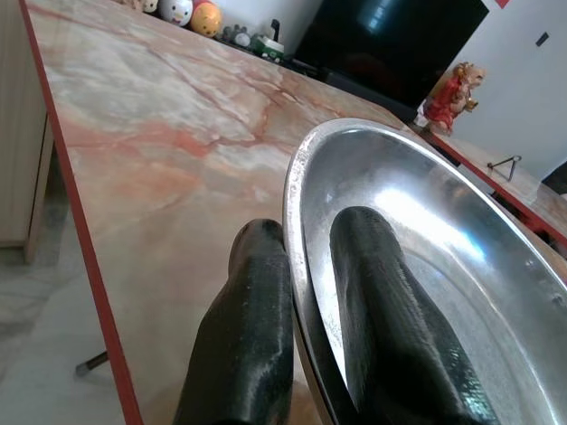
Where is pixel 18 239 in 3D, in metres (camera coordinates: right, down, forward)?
(-0.642, 0.065, 0.885)

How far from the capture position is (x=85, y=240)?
8.14 inches

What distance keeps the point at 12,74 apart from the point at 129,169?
58.0 centimetres

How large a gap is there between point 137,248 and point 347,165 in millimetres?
132

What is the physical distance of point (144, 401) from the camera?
15.5 cm

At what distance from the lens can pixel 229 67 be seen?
1.886 feet

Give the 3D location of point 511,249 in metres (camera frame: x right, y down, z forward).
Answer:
(0.131, 0.021, 0.208)

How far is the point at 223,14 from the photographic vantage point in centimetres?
129.6

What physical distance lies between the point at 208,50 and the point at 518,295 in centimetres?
56.0

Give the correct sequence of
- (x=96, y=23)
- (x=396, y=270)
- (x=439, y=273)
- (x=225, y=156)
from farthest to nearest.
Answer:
(x=96, y=23) > (x=225, y=156) > (x=439, y=273) > (x=396, y=270)

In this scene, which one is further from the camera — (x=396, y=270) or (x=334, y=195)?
(x=334, y=195)

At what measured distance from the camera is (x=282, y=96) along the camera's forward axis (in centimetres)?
59.9

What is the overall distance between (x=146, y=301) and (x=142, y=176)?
10.9cm

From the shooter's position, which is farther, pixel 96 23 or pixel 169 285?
pixel 96 23

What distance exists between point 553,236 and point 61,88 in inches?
44.53

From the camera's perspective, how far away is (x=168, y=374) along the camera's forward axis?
16.8 cm

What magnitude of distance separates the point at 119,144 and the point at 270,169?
14.8 cm

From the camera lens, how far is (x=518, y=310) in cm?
19.7

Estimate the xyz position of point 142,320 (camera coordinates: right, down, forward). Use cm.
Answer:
(-7.0, 5.4, 18.2)

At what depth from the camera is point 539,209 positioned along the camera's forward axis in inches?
42.41

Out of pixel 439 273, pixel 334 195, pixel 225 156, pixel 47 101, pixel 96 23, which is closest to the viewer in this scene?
pixel 334 195

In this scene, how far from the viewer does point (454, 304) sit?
0.607 feet
